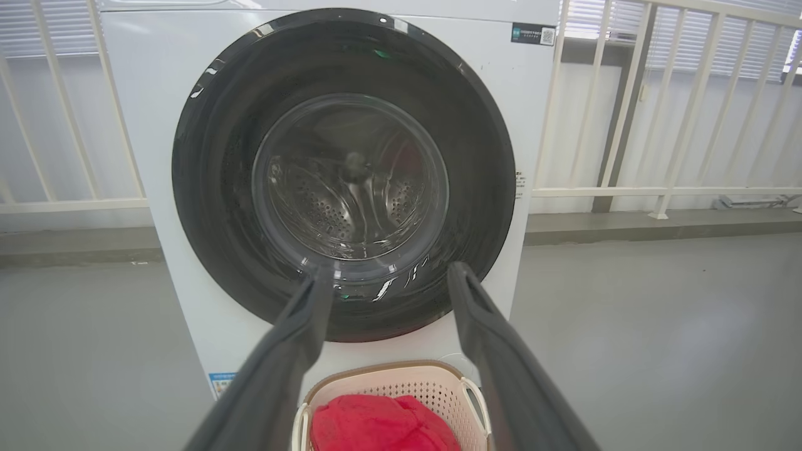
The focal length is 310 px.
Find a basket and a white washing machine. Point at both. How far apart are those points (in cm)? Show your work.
Basket: at (427, 379), depth ≈ 59.3 cm
White washing machine: at (335, 116), depth ≈ 44.1 cm
Offset across the image ≈ 47.6 cm
Depth offset = 59.3 − 44.1 = 15.2 cm
Distance = √(offset across the image² + depth offset²) = √(47.6² + 15.2²) = 50.0 cm
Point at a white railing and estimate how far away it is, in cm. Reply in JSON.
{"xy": [661, 186], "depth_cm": 148.9}
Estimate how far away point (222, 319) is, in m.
0.520
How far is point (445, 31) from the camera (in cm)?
39.1
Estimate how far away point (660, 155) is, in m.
1.454
